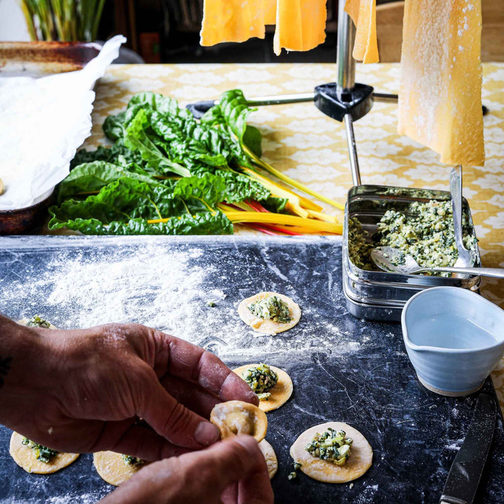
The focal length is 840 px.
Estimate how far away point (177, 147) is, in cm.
112.7
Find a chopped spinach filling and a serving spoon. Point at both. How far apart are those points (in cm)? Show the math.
Chopped spinach filling: at (412, 236), depth ≈ 92.2 cm
Serving spoon: at (457, 218), depth ≈ 91.9 cm
Difference in the image plane ≈ 5.2 cm
Depth difference = 92.2 - 91.9 = 0.3 cm
Total distance = √(difference in the image plane² + depth difference²) = √(5.2² + 0.3²) = 5.2 cm
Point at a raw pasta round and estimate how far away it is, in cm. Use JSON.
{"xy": [328, 466], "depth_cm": 76.2}
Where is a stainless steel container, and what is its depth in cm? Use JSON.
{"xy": [380, 283], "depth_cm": 86.4}
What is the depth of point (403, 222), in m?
0.945
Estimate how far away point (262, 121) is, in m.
1.312
